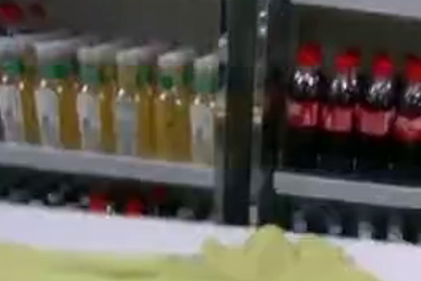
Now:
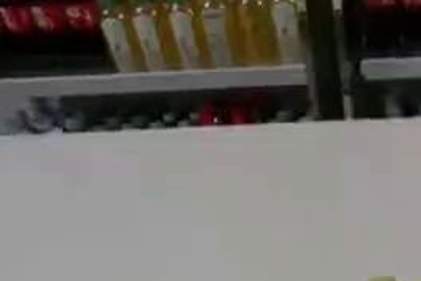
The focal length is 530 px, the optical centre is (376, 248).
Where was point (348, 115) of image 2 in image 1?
[253, 224]
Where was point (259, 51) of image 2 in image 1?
[168, 147]
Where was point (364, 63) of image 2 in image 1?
[276, 176]
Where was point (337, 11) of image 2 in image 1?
[256, 124]
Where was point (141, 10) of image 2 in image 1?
[46, 84]
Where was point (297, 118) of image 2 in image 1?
[199, 220]
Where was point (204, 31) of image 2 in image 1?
[113, 117]
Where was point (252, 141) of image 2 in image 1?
[137, 234]
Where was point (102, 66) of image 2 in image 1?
out of view
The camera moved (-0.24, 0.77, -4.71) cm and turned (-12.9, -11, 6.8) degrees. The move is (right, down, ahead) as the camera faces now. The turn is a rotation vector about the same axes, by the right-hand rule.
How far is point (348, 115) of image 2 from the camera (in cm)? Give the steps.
Match in image 1: (253, 224)
Lens distortion: small
Corrected for the turn = (253, 224) rotated by (12.9, 11, -6.8) degrees = (346, 112)
Disparity in y = 112 - 115 = -3 px, too small to triangulate
Estimated depth ~ 104.0 cm
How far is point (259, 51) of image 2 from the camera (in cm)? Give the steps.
Match in image 1: (168, 147)
Lens distortion: small
Corrected for the turn = (168, 147) rotated by (12.9, 11, -6.8) degrees = (252, 46)
Disparity in x = 252 - 259 = -7 px, too small to triangulate
Estimated depth ~ 108.9 cm
